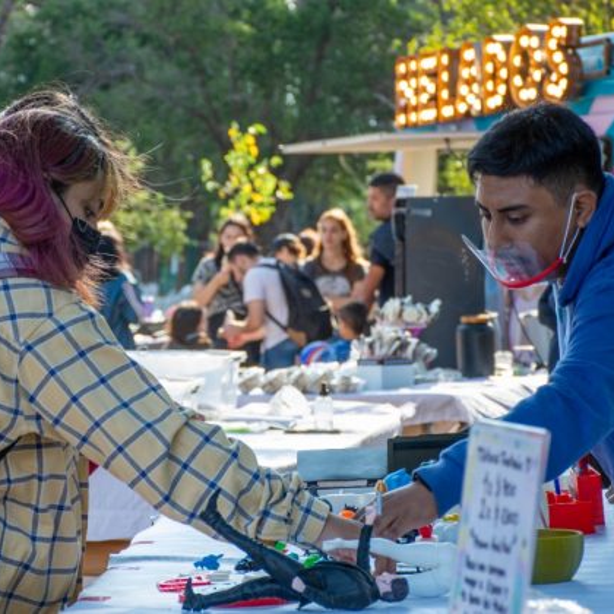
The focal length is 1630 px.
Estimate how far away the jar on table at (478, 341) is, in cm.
872.7
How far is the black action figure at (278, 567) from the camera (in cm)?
281.4
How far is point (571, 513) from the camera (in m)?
3.44
